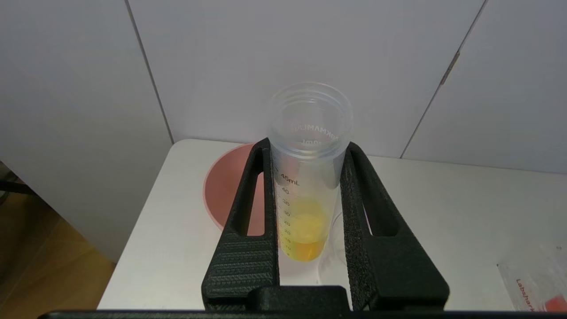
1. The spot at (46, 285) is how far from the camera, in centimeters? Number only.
106.2
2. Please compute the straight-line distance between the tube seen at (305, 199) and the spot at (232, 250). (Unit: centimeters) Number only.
5.3
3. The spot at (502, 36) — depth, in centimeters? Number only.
32.8
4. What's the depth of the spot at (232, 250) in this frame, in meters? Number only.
0.075
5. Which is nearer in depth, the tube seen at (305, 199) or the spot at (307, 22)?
tube seen at (305, 199)
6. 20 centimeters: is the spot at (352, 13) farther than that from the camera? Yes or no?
Yes
